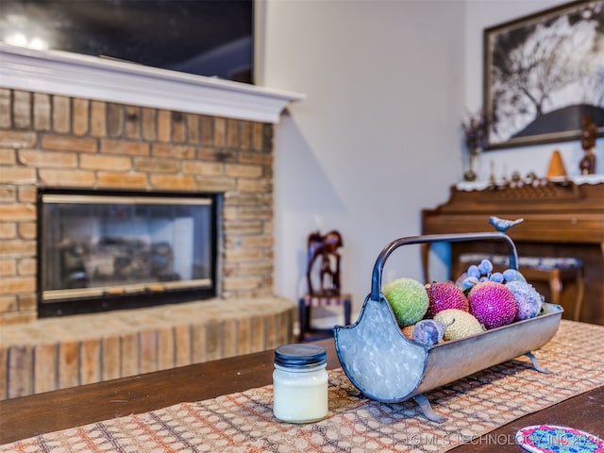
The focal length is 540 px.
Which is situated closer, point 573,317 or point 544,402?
point 544,402

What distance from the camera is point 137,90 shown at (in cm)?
251

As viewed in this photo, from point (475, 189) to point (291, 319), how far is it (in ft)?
5.76

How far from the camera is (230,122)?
2846 mm

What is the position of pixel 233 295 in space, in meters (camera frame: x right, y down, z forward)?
(-0.37, 0.37, 2.89)

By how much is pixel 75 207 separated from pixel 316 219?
1.30m

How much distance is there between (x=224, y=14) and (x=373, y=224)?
155 centimetres

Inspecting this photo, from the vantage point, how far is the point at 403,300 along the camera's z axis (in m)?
0.88

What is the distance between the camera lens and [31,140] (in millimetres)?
2291

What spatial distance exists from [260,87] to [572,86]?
2.02 meters

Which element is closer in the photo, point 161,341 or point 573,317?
point 161,341

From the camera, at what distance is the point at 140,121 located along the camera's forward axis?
8.39 ft

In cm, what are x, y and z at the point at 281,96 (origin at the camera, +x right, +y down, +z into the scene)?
(-11, -69, 287)

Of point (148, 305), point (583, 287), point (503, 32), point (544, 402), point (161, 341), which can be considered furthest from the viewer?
point (503, 32)

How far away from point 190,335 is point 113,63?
1226 millimetres

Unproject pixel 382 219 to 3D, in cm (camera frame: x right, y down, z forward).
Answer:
(53, -5, 356)

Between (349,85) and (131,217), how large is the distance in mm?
1586

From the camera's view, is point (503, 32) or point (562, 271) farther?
point (503, 32)

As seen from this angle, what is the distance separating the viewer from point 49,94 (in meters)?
2.33

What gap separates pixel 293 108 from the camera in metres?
3.11

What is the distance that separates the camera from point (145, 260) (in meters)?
2.72

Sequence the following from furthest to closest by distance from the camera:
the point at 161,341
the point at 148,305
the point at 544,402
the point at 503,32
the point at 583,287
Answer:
the point at 503,32 > the point at 583,287 > the point at 148,305 > the point at 161,341 > the point at 544,402

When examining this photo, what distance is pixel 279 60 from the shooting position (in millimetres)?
3051
